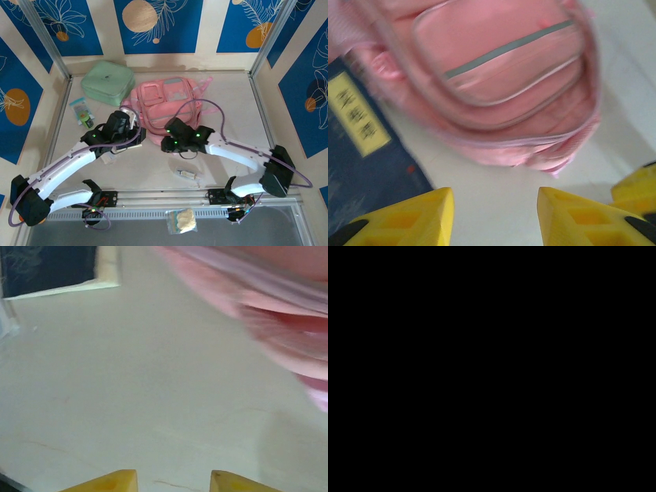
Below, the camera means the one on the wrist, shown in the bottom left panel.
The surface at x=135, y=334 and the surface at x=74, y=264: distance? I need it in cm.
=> About 7.4 centimeters.
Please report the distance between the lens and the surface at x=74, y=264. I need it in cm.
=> 24.3 centimeters, roughly.
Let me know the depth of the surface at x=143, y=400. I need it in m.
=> 0.242 meters.
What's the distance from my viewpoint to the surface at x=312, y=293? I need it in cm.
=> I'd say 12.3 centimeters.
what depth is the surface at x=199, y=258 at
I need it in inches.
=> It's about 5.8 inches away.
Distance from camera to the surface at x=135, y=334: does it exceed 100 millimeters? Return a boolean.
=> True
